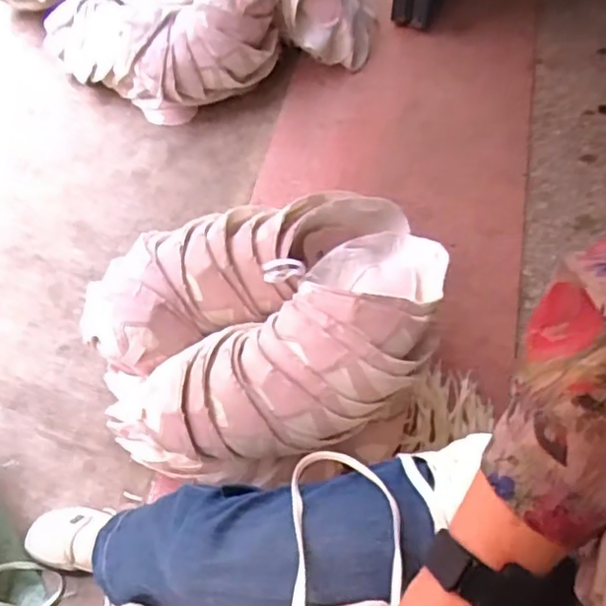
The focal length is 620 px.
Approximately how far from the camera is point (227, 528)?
17.73 inches

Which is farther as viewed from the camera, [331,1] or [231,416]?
[331,1]

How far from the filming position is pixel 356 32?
1.443 metres

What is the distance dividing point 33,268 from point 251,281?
59.0 cm

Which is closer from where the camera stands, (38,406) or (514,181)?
(38,406)

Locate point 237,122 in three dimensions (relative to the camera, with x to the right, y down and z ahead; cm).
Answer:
(-14.6, -39.9, 137.7)

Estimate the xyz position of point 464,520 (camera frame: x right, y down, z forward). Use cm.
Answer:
(8.4, 11.5, 32.7)

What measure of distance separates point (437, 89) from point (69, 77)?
0.849 m

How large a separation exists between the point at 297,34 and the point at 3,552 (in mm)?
1128

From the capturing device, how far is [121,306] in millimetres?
734

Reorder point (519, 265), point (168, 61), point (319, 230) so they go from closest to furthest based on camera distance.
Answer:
point (319, 230) → point (519, 265) → point (168, 61)

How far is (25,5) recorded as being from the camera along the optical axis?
155.0 centimetres

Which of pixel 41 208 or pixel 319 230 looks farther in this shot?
pixel 41 208

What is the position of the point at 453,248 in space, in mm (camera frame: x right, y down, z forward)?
(268, -96, 1128)

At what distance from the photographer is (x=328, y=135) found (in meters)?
1.300

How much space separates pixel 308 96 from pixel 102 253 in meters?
0.567

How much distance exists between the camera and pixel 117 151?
4.381 ft

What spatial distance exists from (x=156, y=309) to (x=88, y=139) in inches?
30.30

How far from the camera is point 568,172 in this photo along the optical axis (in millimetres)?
1222

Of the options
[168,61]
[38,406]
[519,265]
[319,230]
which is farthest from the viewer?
[168,61]

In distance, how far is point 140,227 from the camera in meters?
1.178

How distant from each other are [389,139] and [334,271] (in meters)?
0.557

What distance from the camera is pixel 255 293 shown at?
804mm
